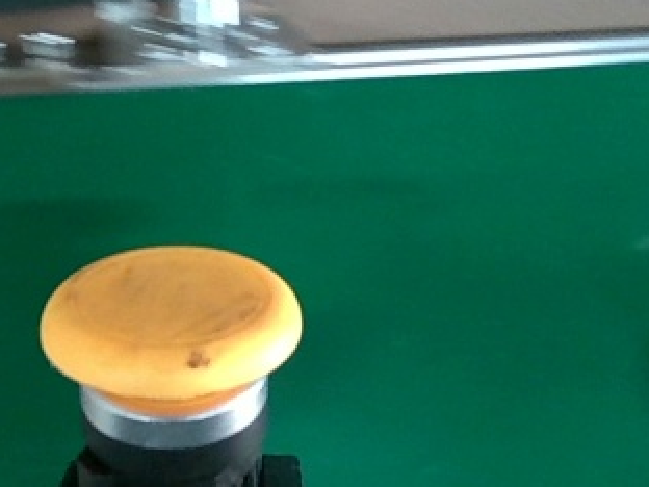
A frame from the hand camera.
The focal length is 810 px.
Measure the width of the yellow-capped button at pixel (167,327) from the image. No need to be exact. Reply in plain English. To fit around the yellow-capped button at pixel (167,327), the fingers should spread 4 centimeters.
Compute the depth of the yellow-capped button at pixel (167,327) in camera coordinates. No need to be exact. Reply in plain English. The range from the camera to the yellow-capped button at pixel (167,327) is 12 centimeters.
